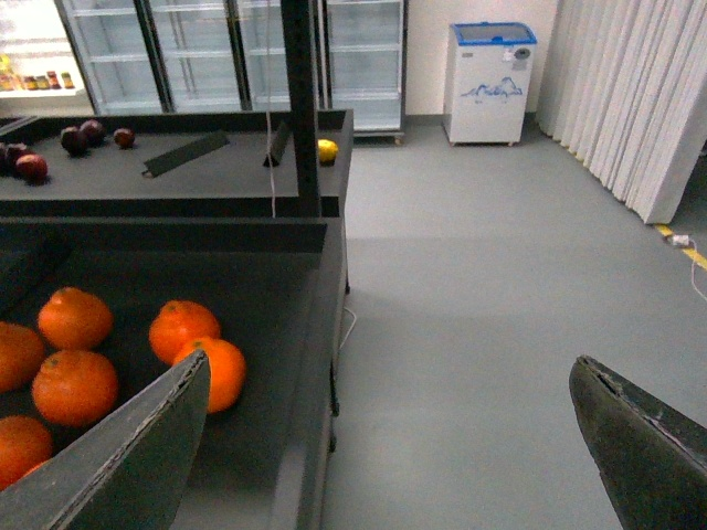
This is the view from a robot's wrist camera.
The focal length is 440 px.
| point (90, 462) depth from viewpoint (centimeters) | 6.5 |
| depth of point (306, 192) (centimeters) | 88.6 |
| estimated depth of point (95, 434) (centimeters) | 7.1 |
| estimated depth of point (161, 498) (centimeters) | 7.9 |
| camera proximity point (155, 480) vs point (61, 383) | point (155, 480) |
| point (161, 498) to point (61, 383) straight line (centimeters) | 56.9 |
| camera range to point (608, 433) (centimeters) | 8.6 |
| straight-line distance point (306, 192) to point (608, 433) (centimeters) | 83.5 |
